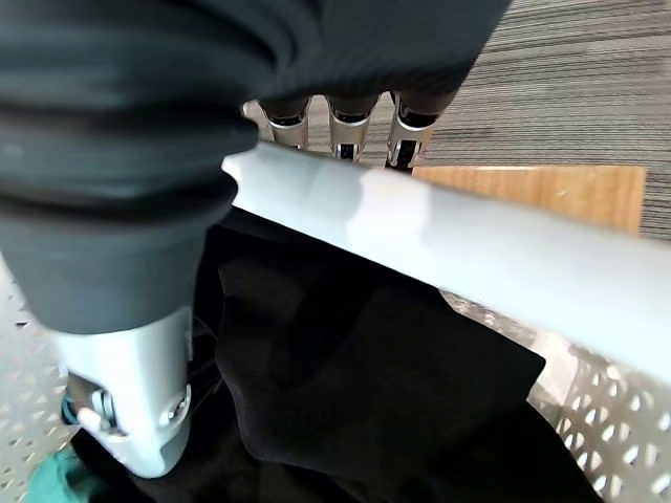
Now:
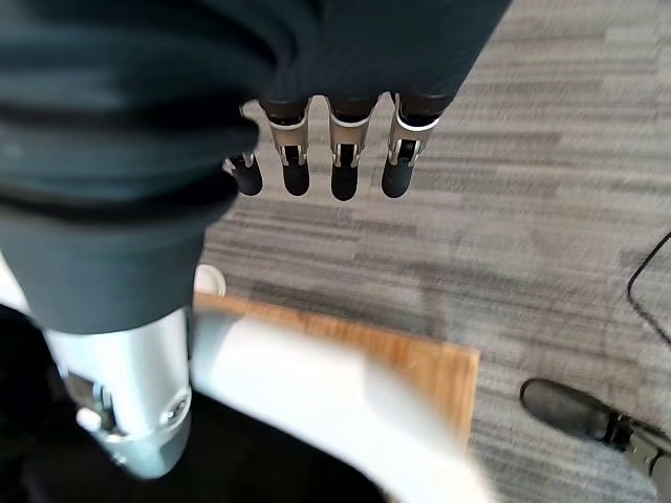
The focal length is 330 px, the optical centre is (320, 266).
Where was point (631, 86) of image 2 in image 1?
out of view
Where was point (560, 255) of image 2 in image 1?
[668, 135]
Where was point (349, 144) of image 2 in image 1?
on the gripper
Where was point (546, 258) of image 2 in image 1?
[652, 141]
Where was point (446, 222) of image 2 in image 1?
[528, 114]
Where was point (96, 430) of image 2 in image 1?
on the gripper
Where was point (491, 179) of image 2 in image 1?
[583, 55]
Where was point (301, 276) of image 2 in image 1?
hidden
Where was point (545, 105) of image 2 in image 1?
out of view
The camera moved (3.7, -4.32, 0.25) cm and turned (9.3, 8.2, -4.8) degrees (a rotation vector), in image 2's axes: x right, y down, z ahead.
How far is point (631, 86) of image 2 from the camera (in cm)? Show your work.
Same point in image 1: out of view, so can't triangulate
Depth ≈ 53.5 cm
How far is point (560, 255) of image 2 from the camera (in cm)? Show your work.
Same point in image 1: (668, 135)
Lens distortion: small
Without the rotation = (668, 135) rotated by (-9.3, -8.2, 4.8) degrees = (576, 228)
Parallax in y = 228 − 255 = -27 px
Pixels from centre = 228 − 266 = -38 px
Depth = (focal length × move down − pixels from centre × move ahead) / parallax = (330 × (-4.32) − (-38) × 0.25) / (-27) = (-1425.6 − (-9.5)) / (-27) = -1416.1 / (-27) = 52.4 cm
